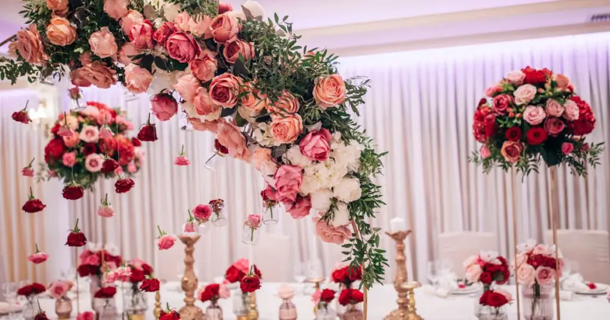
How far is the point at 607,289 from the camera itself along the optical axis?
134 inches

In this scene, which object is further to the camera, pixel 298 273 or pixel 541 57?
pixel 541 57

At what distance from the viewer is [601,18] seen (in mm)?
4707

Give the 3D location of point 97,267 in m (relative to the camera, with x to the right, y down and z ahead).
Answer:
(-1.27, 0.66, 3.31)

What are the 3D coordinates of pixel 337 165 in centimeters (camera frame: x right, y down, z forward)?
(9, 1, 154)

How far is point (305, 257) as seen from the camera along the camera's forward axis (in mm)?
5914

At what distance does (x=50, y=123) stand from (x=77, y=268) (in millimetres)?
3077

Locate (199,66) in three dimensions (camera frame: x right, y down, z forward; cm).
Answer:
(-30, -27, 155)

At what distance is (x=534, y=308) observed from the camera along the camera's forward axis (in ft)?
9.07

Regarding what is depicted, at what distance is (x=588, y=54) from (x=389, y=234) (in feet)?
11.7

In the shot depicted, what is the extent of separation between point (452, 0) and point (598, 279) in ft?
8.21

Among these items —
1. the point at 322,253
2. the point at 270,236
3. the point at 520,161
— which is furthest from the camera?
the point at 322,253

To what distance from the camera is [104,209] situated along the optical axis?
251cm

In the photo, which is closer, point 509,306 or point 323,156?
point 323,156

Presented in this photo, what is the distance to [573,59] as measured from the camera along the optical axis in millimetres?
5238

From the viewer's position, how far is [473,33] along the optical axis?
5086 millimetres

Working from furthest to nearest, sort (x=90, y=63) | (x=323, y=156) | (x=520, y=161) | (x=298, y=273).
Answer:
(x=298, y=273)
(x=520, y=161)
(x=90, y=63)
(x=323, y=156)

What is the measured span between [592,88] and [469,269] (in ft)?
10.5

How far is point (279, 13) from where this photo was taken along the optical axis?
4566 mm

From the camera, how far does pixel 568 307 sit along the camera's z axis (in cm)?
314

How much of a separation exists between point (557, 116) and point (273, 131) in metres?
1.84

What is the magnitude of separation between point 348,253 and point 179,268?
206 centimetres

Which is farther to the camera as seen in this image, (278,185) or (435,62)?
(435,62)
